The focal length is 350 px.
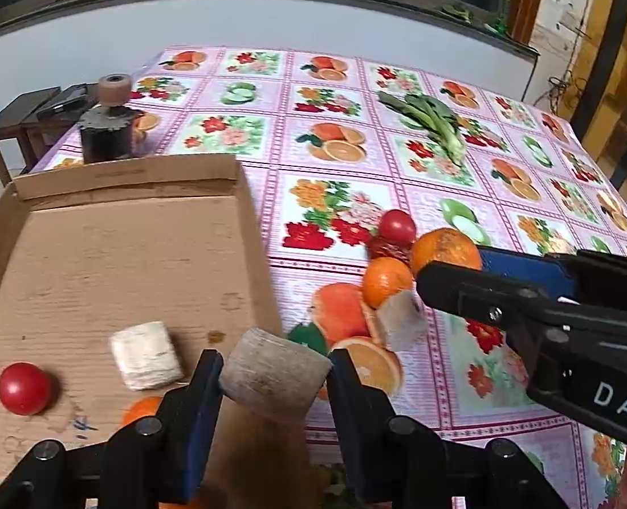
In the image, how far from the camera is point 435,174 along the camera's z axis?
370 millimetres

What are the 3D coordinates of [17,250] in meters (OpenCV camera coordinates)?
(-0.235, -0.006, 0.208)

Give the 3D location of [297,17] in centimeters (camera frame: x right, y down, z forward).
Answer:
(-3.2, -86.7, 107.4)

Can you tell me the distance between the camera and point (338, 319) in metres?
0.23

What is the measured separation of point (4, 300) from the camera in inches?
6.97

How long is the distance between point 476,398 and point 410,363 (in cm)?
5.3

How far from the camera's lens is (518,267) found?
5.39 inches

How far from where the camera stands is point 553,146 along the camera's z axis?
0.53m

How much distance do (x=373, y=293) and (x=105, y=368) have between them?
17.2 cm

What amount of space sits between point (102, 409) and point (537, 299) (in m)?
0.20

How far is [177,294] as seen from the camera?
0.21 m

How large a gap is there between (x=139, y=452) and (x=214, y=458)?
108 mm

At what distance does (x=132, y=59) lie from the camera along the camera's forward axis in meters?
1.13

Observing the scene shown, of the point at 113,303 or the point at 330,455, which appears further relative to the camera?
the point at 113,303

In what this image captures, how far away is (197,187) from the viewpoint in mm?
279

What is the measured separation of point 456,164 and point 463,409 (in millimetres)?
300

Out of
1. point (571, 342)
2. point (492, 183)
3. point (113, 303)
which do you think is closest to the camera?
point (571, 342)

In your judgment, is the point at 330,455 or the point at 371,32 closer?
the point at 330,455

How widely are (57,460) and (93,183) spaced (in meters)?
0.25

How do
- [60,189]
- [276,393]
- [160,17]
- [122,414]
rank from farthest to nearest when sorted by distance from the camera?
1. [160,17]
2. [60,189]
3. [122,414]
4. [276,393]

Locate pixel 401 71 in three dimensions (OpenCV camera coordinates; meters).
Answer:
(0.170, -0.337, 0.575)

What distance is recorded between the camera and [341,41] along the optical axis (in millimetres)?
1149

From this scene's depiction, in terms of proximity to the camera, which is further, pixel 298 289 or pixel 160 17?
pixel 160 17
